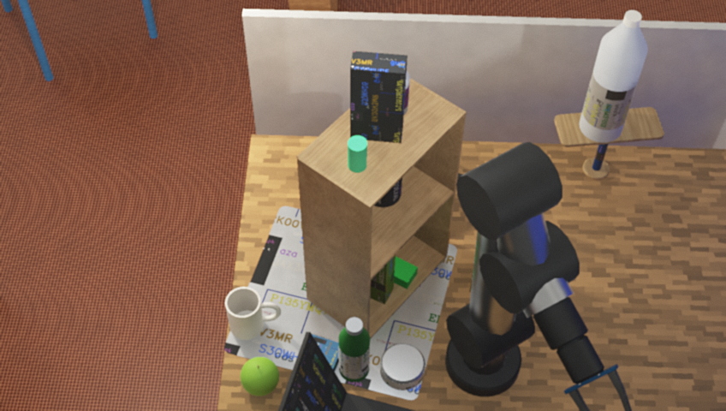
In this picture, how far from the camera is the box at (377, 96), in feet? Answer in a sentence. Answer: The estimated depth of the box at (377, 96) from the camera is 5.4 ft.
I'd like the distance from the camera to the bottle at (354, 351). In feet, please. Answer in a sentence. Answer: The estimated depth of the bottle at (354, 351) from the camera is 6.2 ft.
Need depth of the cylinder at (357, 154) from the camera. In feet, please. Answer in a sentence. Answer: Measured from the camera, the cylinder at (357, 154) is 5.5 ft away.
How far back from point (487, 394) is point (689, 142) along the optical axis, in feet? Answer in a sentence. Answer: The depth gap between point (487, 394) and the farther point (689, 142) is 1.7 ft.
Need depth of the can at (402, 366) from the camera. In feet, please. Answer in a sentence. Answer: Looking through the camera, the can at (402, 366) is about 6.4 ft away.
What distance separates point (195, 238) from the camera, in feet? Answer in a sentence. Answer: The image puts point (195, 238) at a depth of 10.2 ft.
